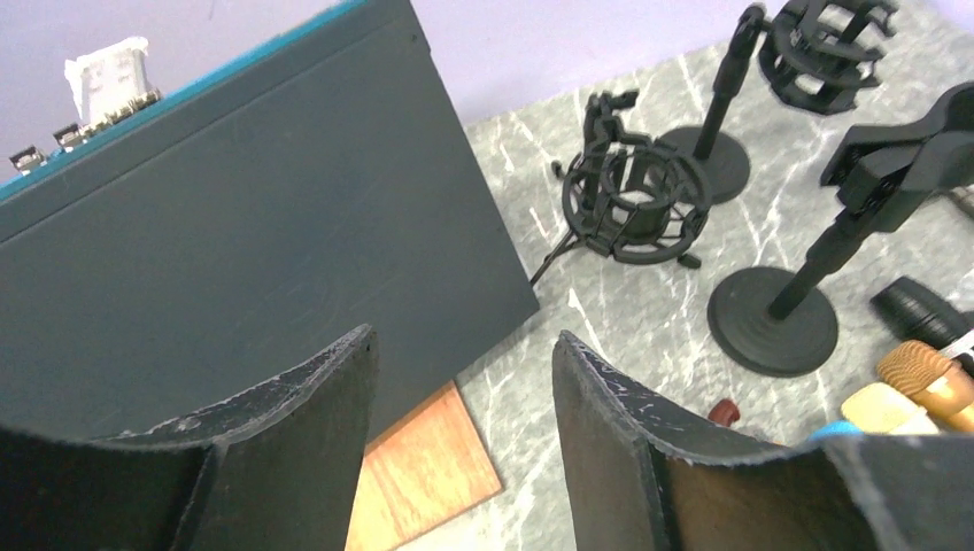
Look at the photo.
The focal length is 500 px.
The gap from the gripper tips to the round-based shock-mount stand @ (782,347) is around 393 mm.
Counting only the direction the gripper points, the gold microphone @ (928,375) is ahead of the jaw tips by 105 mm.
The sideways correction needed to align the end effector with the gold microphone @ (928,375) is 350 mm to the right.
